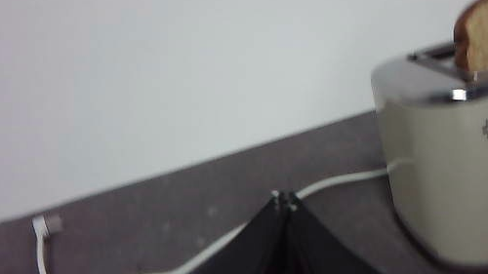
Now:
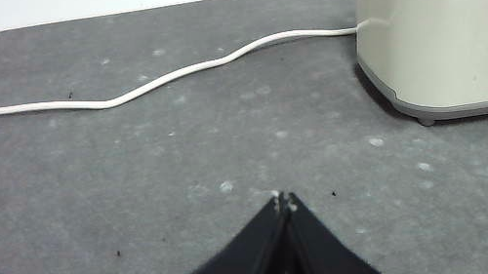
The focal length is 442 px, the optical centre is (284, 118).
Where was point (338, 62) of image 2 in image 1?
[378, 210]
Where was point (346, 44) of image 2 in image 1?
[382, 188]
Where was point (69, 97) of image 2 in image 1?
[138, 269]
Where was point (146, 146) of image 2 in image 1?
out of view
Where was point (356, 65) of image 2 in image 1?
[395, 214]
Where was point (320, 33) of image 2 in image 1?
[356, 177]
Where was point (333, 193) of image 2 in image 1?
out of view
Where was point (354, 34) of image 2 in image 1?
[387, 177]
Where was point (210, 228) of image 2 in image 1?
out of view
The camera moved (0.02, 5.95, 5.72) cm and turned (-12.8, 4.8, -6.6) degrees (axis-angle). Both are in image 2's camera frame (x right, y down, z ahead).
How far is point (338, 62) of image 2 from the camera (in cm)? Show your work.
Match in image 1: (378, 210)
Lens distortion: small
Corrected for the turn = (378, 210) rotated by (12.8, -4.8, 6.6) degrees = (333, 117)
Parallax in y = 117 - 62 = 55 px
Pixels from centre = 117 - 118 = -1 px
Depth = (focal length × move down - pixels from centre × move ahead) / parallax = (442 × 5.95 - (-1) × 5.72) / 55 = (2629.9 - (-5.72)) / 55 = 2635.62 / 55 = 47.9 cm
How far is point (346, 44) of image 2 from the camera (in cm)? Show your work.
Match in image 1: (382, 188)
Lens distortion: small
Corrected for the turn = (382, 188) rotated by (12.8, -4.8, 6.6) degrees = (340, 97)
Parallax in y = 97 - 44 = 53 px
Pixels from centre = 97 - 118 = -21 px
Depth = (focal length × move down - pixels from centre × move ahead) / parallax = (442 × 5.95 - (-21) × 5.72) / 53 = (2629.9 - (-120.12)) / 53 = 2750.02 / 53 = 51.9 cm
